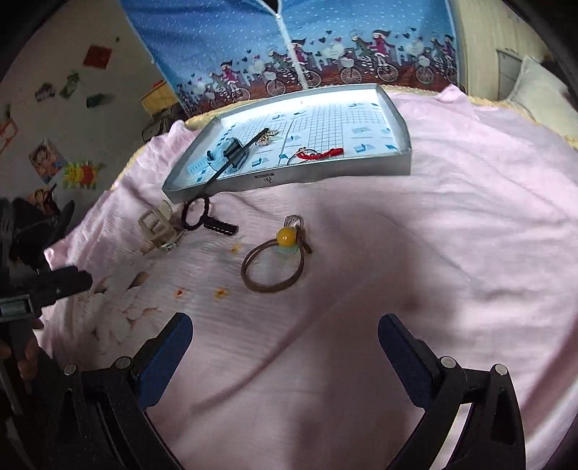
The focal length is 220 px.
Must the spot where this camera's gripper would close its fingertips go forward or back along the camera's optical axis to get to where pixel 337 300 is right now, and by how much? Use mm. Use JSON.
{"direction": "forward", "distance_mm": 20}

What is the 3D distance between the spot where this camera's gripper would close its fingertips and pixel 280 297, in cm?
3.4

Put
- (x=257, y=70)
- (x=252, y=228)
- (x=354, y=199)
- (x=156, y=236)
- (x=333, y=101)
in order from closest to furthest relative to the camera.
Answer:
(x=354, y=199) → (x=252, y=228) → (x=156, y=236) → (x=333, y=101) → (x=257, y=70)

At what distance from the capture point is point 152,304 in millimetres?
172

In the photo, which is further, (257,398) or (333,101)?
(333,101)

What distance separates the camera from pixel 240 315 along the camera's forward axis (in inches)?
6.05

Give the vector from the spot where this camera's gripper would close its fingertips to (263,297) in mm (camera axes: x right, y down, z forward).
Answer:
(-17, -3, 34)

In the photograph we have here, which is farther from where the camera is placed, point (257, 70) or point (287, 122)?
point (257, 70)

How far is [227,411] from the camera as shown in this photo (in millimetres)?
116

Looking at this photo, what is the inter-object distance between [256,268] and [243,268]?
0.011m

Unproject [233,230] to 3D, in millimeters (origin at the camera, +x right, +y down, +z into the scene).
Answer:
(-55, -23, 229)

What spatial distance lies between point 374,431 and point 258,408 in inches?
2.87

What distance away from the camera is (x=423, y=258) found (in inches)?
5.40

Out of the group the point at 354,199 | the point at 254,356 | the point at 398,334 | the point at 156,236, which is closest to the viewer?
the point at 398,334

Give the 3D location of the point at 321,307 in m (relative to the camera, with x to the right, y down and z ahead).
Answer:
(0.025, 0.039, 0.152)

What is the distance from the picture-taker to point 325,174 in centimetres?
22.5

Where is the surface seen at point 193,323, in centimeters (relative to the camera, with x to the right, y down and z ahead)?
(-7.0, 5.5, 15.3)

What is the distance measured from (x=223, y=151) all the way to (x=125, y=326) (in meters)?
0.248

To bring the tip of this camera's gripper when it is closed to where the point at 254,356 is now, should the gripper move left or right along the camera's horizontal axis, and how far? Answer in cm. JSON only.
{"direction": "left", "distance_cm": 2.2}

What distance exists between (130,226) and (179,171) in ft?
0.415

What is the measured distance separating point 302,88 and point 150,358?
3.732ft

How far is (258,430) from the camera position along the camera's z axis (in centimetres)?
10.7

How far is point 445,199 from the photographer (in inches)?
6.64

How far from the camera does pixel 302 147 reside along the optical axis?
284 mm

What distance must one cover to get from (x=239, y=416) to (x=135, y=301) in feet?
0.467

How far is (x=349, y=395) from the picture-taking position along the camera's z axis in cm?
10.8

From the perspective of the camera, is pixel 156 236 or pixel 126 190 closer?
pixel 156 236
